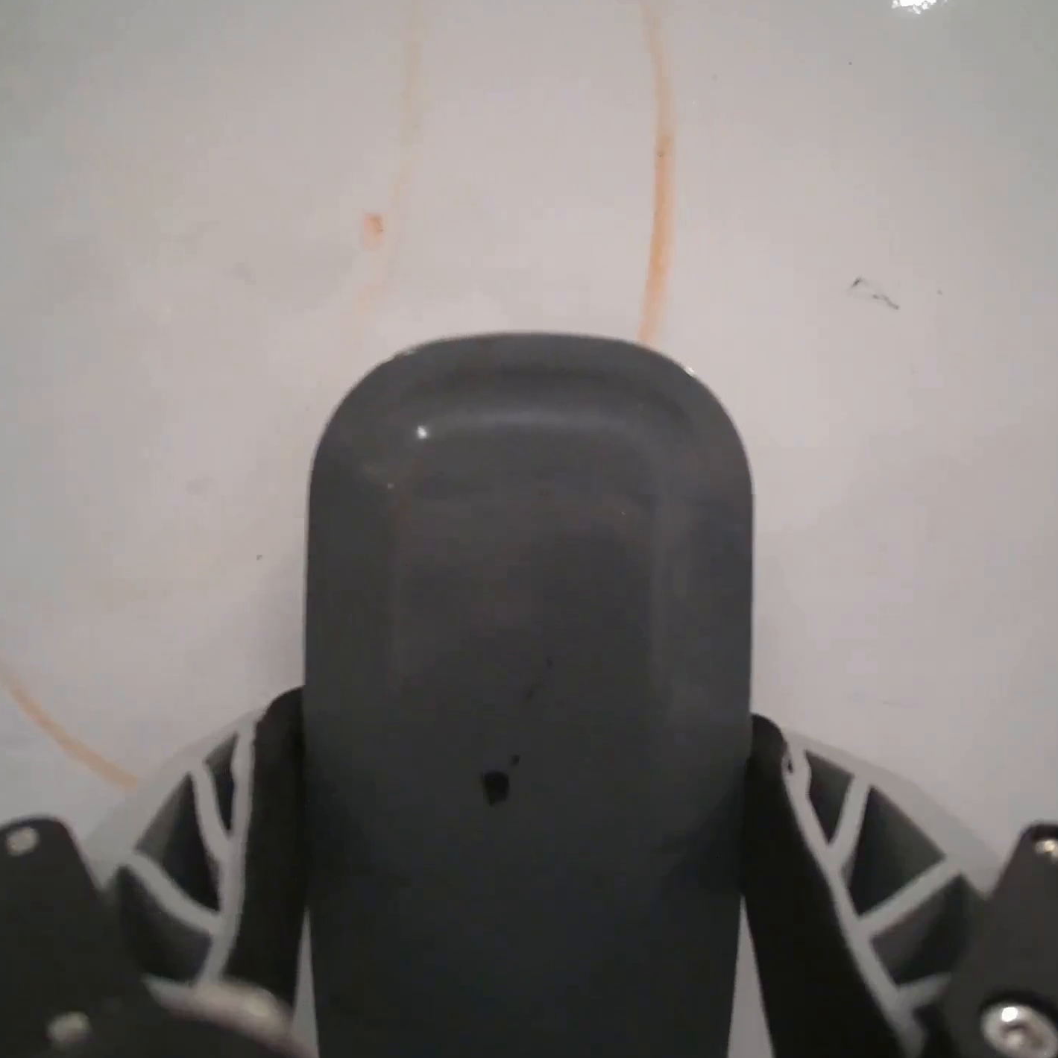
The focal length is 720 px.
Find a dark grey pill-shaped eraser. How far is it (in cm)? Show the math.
Location: (531, 507)
Endpoints: (306, 761), (744, 766)
Apparent size = √((744 - 306)² + (766 - 761)²) = 438 px
True size ≈ 5.8 cm
Distance = focal length · true size / apparent size = 720 · 5.8 / 438 = 9.5 cm
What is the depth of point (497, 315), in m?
0.115
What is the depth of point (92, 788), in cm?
11.3
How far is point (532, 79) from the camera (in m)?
0.113
